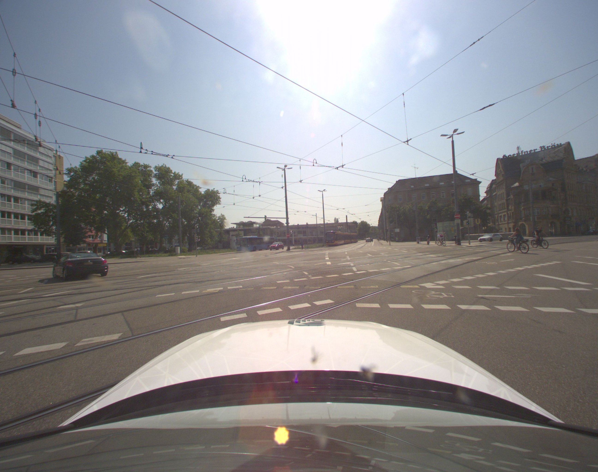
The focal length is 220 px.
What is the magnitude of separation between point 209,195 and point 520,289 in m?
64.3

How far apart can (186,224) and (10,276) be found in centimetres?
3817

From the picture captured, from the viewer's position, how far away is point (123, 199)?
1558 inches

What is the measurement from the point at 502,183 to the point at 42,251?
412 ft

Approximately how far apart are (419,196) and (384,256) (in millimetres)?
59766

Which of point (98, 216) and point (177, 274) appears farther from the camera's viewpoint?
point (98, 216)

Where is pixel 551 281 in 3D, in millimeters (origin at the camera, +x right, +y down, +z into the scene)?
(7337, 1378, 6626)

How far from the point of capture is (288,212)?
3703 cm

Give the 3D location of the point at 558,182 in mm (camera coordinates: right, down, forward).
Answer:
(68616, -13751, 60020)

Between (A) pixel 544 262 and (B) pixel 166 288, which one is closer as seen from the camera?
(B) pixel 166 288

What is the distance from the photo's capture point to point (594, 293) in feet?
17.5

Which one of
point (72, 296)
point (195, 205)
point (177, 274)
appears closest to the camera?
point (72, 296)

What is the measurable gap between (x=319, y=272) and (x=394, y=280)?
3.53m

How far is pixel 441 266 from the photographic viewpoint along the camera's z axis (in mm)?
10138

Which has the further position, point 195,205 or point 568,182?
point 568,182

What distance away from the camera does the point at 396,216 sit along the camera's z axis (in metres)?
61.0

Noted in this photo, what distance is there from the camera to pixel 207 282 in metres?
8.89

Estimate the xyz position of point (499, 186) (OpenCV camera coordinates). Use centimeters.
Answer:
(6983, -1701, 7942)

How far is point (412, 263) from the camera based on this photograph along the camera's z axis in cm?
1181

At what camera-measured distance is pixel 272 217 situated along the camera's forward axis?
37.9 metres

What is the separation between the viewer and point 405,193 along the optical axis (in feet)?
225

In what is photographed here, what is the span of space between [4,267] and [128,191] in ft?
58.7

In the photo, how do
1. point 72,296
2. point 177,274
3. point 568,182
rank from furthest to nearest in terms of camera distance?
point 568,182 > point 177,274 > point 72,296
